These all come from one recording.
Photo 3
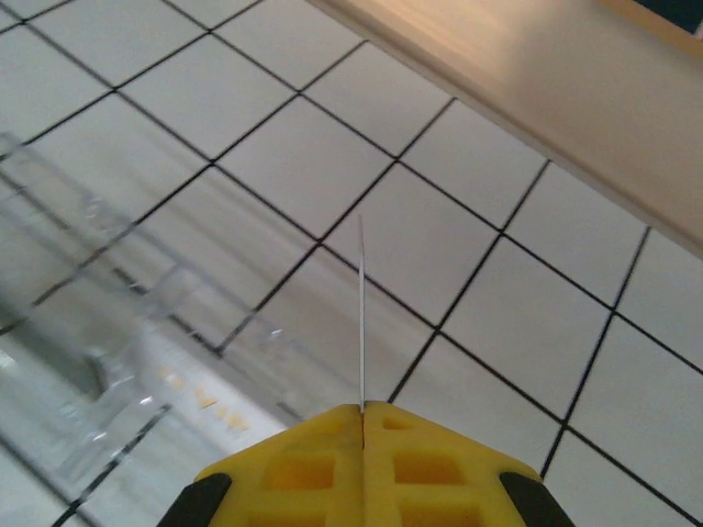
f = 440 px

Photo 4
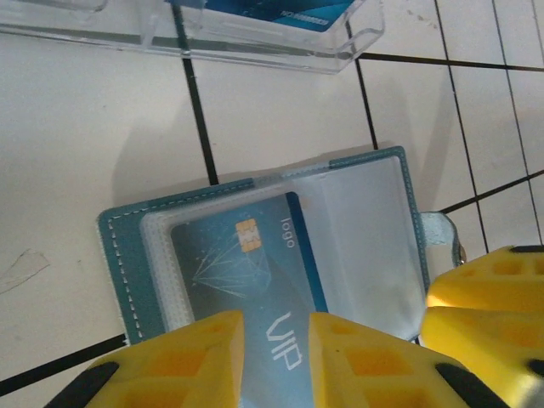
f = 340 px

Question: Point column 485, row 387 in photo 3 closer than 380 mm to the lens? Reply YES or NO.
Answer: YES

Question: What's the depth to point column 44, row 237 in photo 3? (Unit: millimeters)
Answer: 268 mm

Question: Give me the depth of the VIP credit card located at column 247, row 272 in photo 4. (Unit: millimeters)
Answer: 122 mm

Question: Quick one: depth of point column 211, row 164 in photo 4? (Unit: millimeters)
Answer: 130 mm

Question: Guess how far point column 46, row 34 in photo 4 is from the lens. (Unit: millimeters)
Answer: 102 mm

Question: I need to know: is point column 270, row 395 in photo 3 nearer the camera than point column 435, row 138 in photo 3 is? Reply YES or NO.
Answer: YES

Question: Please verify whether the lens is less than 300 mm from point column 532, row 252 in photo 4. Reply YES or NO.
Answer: YES

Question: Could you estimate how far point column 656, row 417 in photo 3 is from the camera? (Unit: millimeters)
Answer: 288 mm

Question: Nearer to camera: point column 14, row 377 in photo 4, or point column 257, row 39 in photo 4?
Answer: point column 14, row 377 in photo 4

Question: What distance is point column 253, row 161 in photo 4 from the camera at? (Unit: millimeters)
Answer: 141 mm

